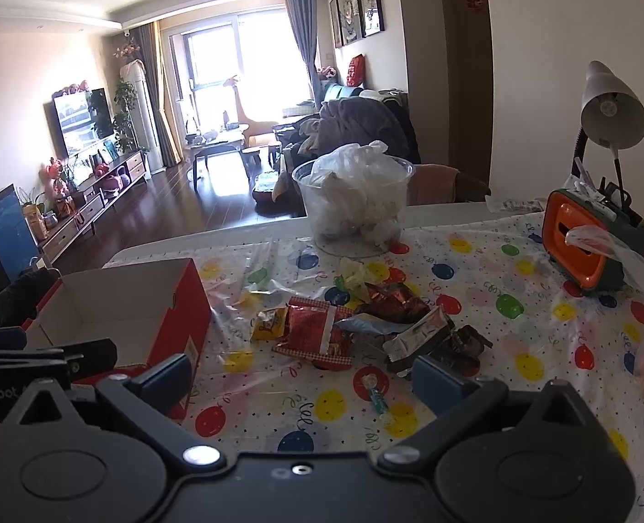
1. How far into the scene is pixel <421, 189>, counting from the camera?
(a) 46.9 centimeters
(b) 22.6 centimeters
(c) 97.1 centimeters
(c) 97.1 centimeters
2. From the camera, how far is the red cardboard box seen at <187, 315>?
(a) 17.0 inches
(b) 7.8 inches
(a) 17.0 inches
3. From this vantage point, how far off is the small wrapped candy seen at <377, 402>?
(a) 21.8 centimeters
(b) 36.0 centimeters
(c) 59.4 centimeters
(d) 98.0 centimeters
(b) 36.0 centimeters
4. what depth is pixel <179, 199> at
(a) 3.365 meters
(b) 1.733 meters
(a) 3.365 meters
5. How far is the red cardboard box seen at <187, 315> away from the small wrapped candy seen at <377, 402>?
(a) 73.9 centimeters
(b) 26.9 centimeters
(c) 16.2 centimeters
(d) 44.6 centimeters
(b) 26.9 centimeters
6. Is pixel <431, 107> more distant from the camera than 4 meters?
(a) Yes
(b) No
(b) No
